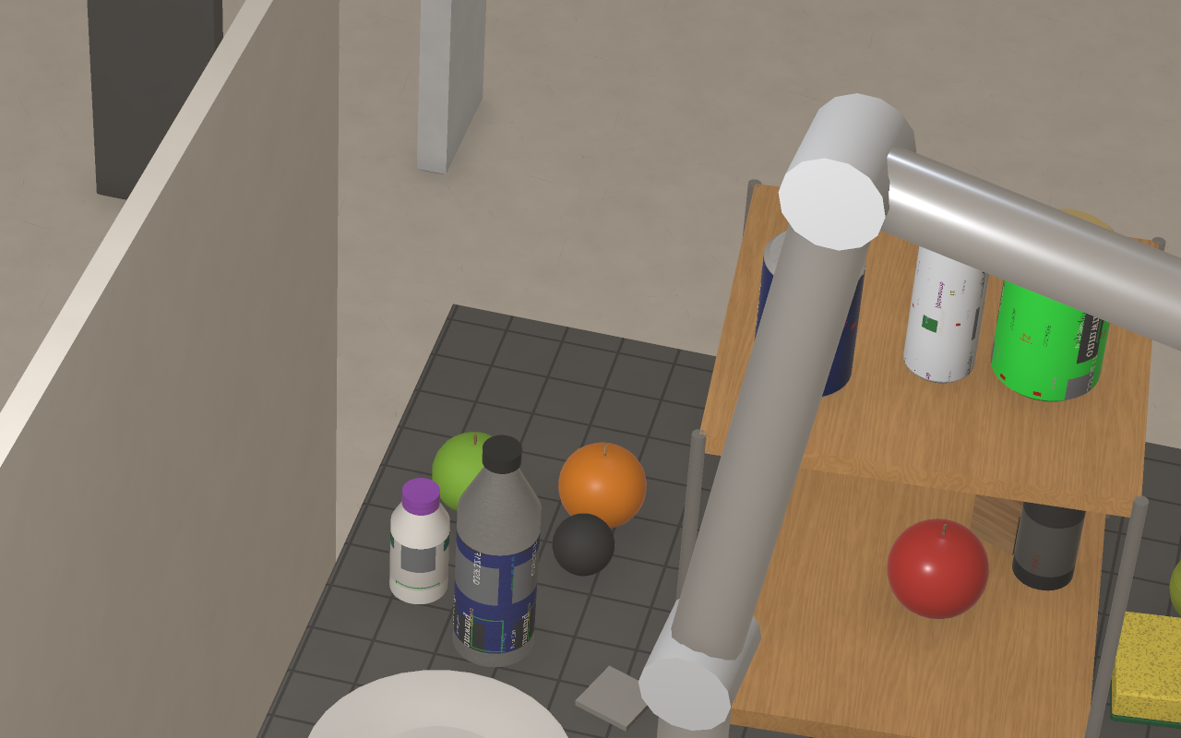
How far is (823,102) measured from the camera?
4.56m

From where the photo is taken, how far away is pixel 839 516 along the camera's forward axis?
2.83 metres

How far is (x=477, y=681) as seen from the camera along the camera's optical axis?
8.717 ft

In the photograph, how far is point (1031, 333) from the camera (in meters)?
2.49

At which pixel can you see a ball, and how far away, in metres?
(583, 544), 2.748 metres

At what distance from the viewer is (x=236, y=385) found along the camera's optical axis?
2.80 meters

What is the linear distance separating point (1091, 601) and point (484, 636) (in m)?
0.49

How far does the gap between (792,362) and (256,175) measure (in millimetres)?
654

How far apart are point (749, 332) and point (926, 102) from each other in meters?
2.05

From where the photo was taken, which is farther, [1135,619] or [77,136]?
[77,136]

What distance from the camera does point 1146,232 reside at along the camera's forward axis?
437.8 centimetres

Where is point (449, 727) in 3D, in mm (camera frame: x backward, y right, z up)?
(-2639, -108, -276)

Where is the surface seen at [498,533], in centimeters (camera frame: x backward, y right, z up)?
(-260.6, -7.0, -12.5)

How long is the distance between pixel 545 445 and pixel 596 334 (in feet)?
0.51

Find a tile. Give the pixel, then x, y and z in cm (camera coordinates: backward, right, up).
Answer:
(614, 698), at (-267.0, 1.8, -25.7)

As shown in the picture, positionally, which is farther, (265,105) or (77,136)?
(77,136)

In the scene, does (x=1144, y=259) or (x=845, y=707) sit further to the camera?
(x=845, y=707)

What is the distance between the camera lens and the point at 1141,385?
2549mm

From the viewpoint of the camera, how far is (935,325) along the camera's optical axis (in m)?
2.50
